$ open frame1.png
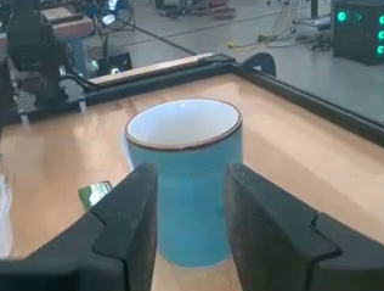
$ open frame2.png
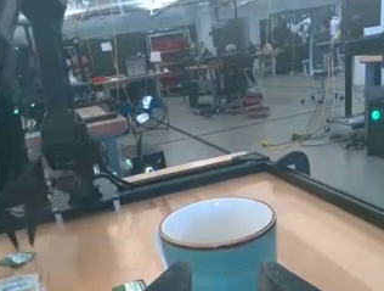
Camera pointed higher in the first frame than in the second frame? No
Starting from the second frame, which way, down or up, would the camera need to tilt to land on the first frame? Down
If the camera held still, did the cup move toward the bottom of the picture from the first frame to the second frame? Yes
